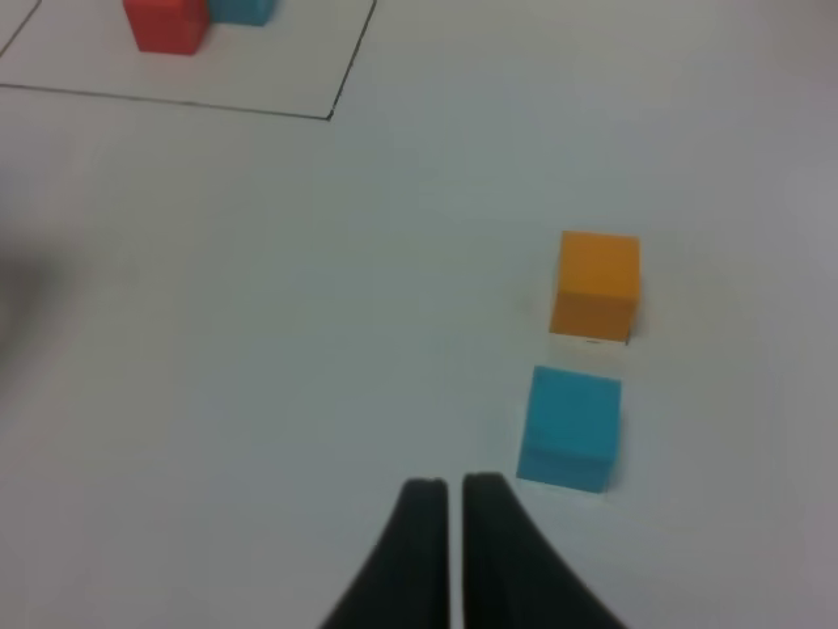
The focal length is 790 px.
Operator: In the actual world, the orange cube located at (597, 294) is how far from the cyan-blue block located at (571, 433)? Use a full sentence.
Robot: Going straight from the orange cube located at (597, 294) to the cyan-blue block located at (571, 433) covers 0.078 m.
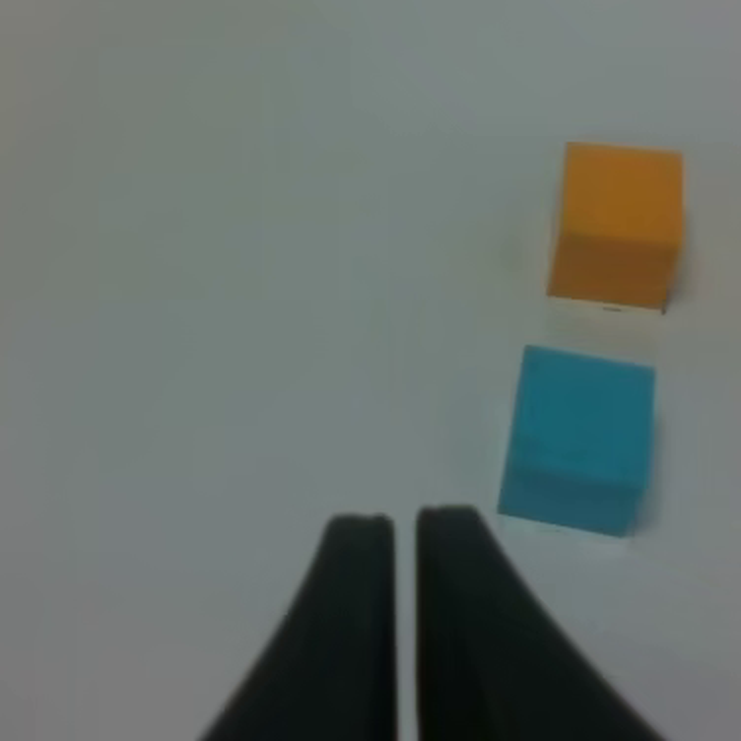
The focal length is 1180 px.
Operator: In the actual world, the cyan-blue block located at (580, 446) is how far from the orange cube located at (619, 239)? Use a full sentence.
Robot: Going straight from the cyan-blue block located at (580, 446) to the orange cube located at (619, 239) covers 0.078 m.
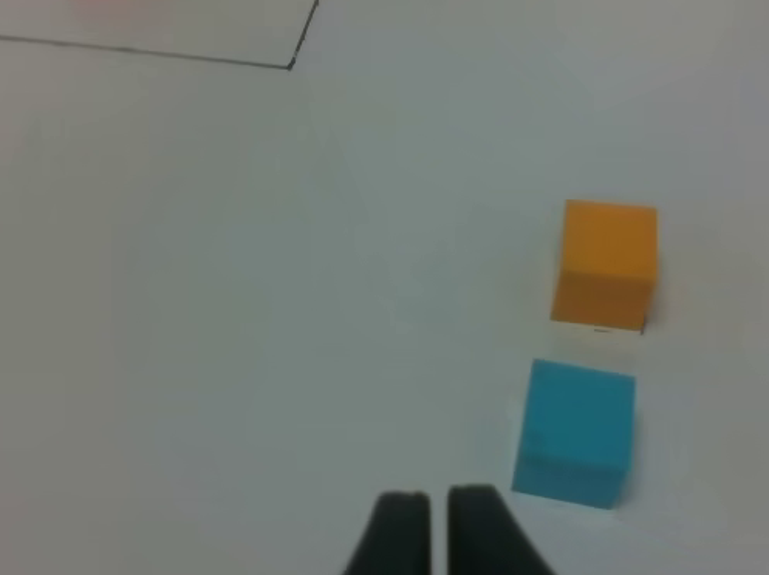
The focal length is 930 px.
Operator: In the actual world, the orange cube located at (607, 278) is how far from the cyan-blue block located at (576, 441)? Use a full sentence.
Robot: Going straight from the orange cube located at (607, 278) to the cyan-blue block located at (576, 441) covers 0.079 m.
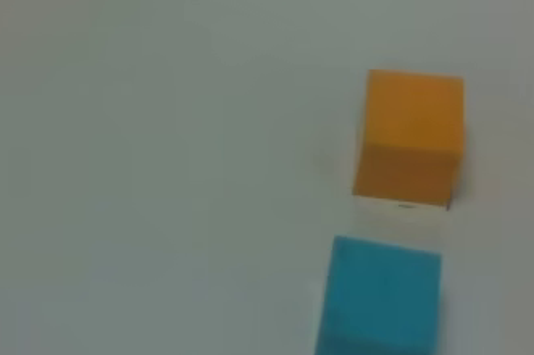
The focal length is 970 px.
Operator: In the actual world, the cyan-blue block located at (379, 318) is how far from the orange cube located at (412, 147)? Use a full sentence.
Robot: Going straight from the cyan-blue block located at (379, 318) to the orange cube located at (412, 147) covers 0.078 m.
